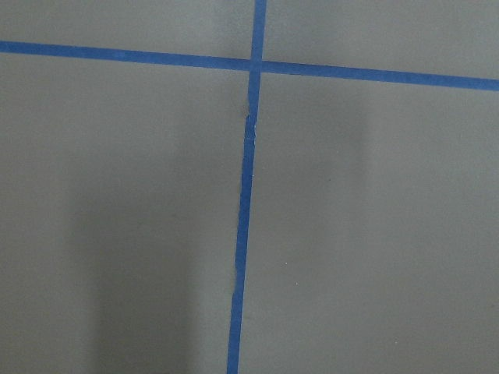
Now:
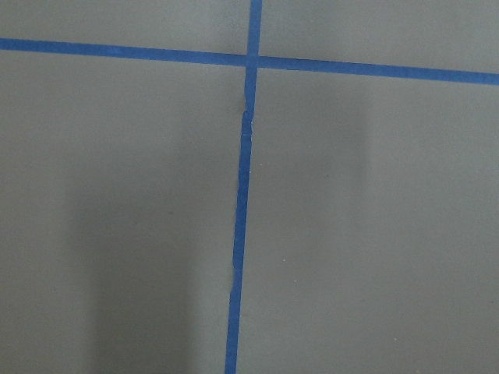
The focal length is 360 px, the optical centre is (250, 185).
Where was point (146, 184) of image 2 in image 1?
[150, 186]
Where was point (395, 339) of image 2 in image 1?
[396, 342]
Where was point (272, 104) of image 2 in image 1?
[275, 109]
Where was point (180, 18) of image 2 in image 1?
[185, 23]
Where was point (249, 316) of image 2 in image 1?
[251, 319]
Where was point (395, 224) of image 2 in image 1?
[397, 228]
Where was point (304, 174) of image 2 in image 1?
[306, 178]
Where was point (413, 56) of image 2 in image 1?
[415, 62]
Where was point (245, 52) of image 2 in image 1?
[249, 57]
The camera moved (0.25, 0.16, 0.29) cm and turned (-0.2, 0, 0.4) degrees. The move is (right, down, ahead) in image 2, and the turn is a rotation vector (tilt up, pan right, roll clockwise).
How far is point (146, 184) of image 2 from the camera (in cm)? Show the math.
In image 1: (150, 186)
Lens distortion: small
Without the rotation = (150, 186) rotated by (0.2, 0, -0.4) degrees = (150, 185)
Disparity in x = 150 - 146 = 4 px, too small to triangulate
Estimated depth ≈ 32.0 cm
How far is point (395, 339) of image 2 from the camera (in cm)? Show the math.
In image 1: (396, 342)
Lens distortion: small
Without the rotation = (396, 342) rotated by (0.2, 0, -0.4) degrees = (397, 339)
Disparity in x = 397 - 395 = 2 px, too small to triangulate
Estimated depth ≈ 32.7 cm
